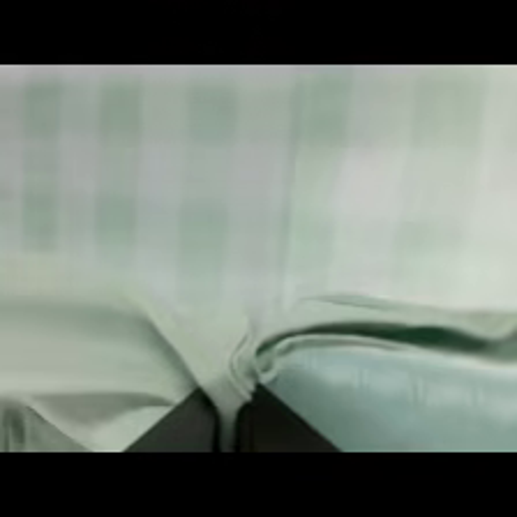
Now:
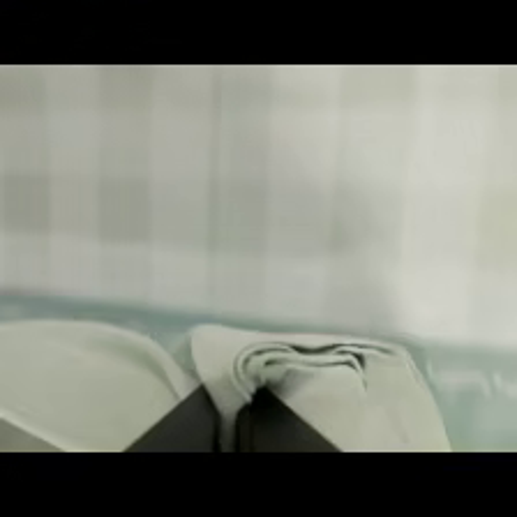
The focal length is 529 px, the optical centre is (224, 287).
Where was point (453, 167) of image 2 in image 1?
[512, 200]
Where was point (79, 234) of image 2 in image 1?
[159, 244]
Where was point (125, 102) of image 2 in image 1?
[209, 129]
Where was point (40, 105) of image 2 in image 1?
[133, 128]
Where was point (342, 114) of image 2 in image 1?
[409, 148]
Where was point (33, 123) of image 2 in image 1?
[125, 144]
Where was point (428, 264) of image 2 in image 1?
[484, 289]
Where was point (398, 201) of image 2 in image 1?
[457, 230]
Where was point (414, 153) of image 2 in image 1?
[475, 186]
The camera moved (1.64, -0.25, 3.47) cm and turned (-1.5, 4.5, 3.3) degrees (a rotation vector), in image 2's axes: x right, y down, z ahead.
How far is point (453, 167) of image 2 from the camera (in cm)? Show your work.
Same point in image 1: (512, 200)
Lens distortion: small
With the camera's turn undone = (512, 200) rotated by (1.5, -4.5, -3.3) degrees = (456, 175)
Parallax in y = 175 − 167 = 8 px, too small to triangulate
Estimated depth ≈ 28.7 cm
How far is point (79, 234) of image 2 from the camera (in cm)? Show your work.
Same point in image 1: (159, 244)
Lens distortion: small
With the camera's turn undone = (159, 244) rotated by (1.5, -4.5, -3.3) degrees = (113, 234)
Parallax in x = 113 − 79 = 34 px
Pixels from centre = 113 − 224 = -111 px
Depth = (focal length × move right − pixels from centre × move ahead) / parallax = (529 × 1.64 − (-111) × 3.47) / 34 = (867.56 − (-385.17)) / 34 = 1252.73 / 34 = 36.8 cm
